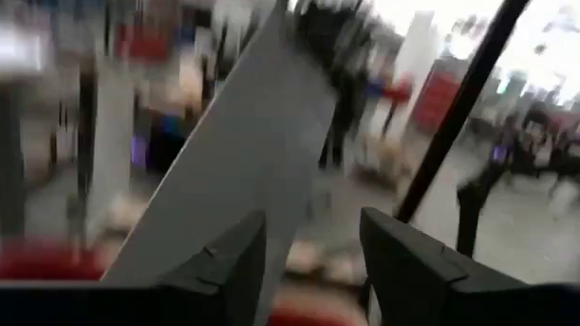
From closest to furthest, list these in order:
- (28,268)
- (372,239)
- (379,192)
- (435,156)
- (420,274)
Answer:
(420,274), (372,239), (28,268), (435,156), (379,192)

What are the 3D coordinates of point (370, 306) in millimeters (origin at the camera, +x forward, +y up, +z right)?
(799, -378, 212)

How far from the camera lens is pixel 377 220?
0.296ft

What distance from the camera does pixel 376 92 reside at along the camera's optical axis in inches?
151.65

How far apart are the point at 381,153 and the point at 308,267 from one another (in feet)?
9.940

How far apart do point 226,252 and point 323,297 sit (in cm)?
82.6

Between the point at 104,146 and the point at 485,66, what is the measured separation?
116.53 inches

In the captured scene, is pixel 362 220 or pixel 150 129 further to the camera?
pixel 150 129

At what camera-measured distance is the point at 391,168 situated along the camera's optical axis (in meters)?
3.657

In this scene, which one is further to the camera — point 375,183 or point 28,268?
point 375,183

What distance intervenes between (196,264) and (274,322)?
0.440 m

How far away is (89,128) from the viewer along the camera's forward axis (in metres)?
1.729

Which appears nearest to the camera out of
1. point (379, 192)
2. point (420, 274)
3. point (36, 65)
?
point (420, 274)

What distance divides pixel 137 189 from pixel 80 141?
0.690m

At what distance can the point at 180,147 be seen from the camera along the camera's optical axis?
7.807 ft

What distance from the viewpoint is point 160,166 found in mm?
2482

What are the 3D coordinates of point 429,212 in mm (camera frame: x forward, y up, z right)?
(3296, -533, 1502)

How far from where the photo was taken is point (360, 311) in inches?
31.95

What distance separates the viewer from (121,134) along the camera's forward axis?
304.6cm

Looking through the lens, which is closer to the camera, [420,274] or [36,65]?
[420,274]

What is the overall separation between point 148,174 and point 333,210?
5.469 ft

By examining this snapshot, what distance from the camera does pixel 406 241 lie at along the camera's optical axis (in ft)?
0.246

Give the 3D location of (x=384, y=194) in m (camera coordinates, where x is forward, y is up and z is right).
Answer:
(3.565, -0.365, 1.101)
